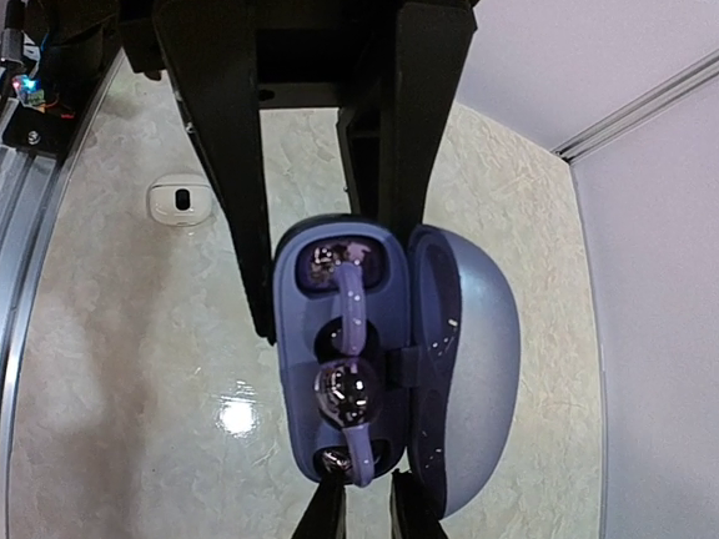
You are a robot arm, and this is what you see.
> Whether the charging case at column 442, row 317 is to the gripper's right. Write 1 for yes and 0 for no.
1
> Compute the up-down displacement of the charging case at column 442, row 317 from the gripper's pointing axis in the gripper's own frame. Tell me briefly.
I'd say 4.8 cm up.
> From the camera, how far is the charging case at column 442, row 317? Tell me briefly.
Maybe 7.5 cm.
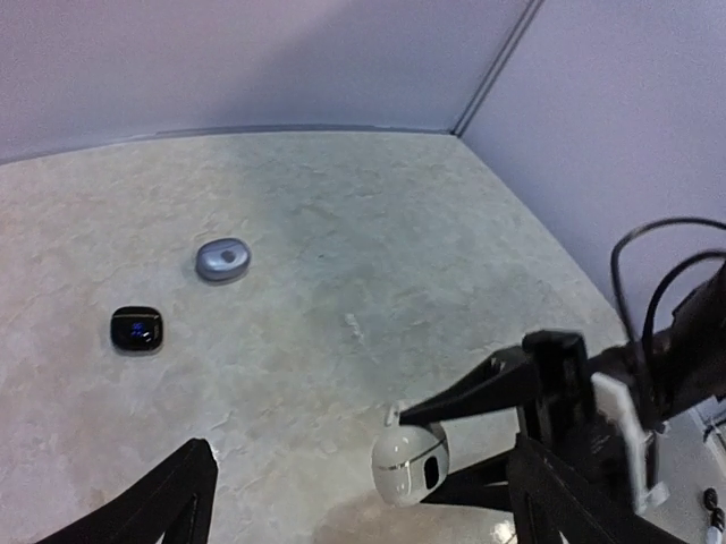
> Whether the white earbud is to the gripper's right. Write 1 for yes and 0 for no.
1
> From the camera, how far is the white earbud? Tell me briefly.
Maybe 18.3 cm.
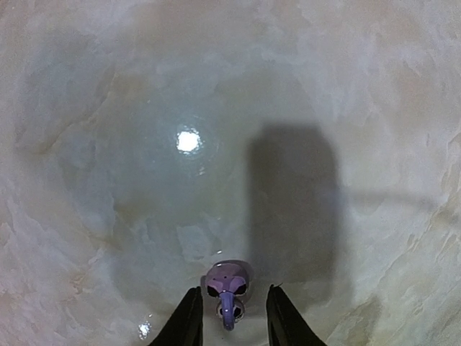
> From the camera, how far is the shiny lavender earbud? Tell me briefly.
Maybe 9.3 cm.
